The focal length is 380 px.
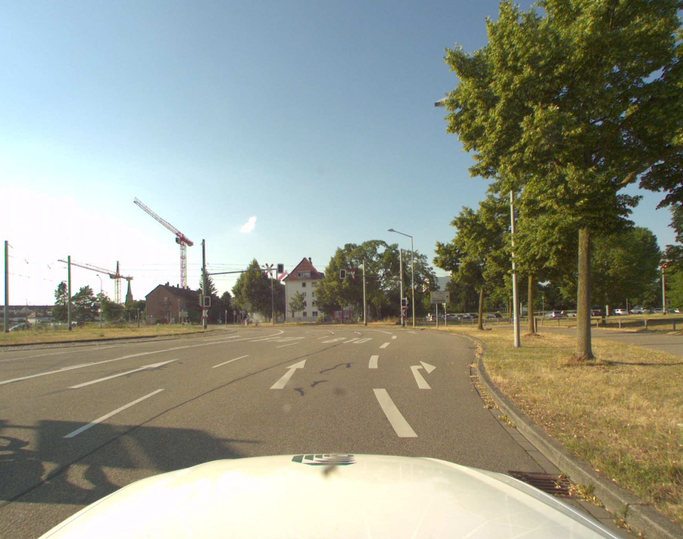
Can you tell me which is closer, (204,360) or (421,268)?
(204,360)

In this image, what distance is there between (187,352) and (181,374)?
601cm

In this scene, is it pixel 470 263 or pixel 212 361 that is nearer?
pixel 212 361

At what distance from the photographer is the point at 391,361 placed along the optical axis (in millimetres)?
11845

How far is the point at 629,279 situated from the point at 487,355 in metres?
22.3

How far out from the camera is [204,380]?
28.1 feet

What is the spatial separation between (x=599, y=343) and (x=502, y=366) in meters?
8.41

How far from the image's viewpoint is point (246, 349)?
51.3ft

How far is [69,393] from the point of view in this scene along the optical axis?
7018 mm

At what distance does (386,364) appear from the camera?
36.3 feet

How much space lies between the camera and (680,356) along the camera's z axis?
10884 mm

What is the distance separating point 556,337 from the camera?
19102mm

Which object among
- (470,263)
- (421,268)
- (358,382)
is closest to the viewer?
(358,382)

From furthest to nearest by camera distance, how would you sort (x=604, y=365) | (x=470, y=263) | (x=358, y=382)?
(x=470, y=263), (x=604, y=365), (x=358, y=382)

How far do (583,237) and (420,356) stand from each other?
5807 mm

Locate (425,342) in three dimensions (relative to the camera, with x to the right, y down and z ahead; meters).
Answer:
(4.11, 3.63, 18.85)

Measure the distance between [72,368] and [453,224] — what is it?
59.6ft

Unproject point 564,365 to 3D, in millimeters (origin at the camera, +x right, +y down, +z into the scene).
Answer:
(5414, 2347, 9420)

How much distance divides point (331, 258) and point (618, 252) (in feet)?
120

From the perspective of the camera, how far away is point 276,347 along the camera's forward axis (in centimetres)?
1659

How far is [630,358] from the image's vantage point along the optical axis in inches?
428

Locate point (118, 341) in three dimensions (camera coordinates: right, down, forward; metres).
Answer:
(-12.81, 4.03, 20.63)

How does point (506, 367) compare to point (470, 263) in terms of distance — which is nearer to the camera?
point (506, 367)
